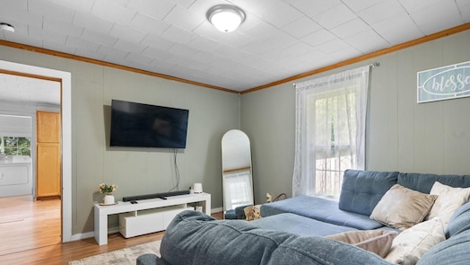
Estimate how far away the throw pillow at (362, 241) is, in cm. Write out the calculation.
Endpoints: (327, 236), (386, 257)
Actual size ~ 24.4 cm
Apparent size = sqrt((386 - 327)**2 + (257 - 236)**2) = 63 px
Focal length ~ 250 px
Depth = focal length * actual size / apparent size = 250 * 24.4 / 63 = 96.8 cm
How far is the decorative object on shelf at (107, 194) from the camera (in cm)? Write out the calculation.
Endpoints: (107, 183), (107, 205)
Actual size ~ 29.9 cm
Apparent size = 205 - 183 = 22 px
Depth = focal length * actual size / apparent size = 250 * 29.9 / 22 = 339.8 cm
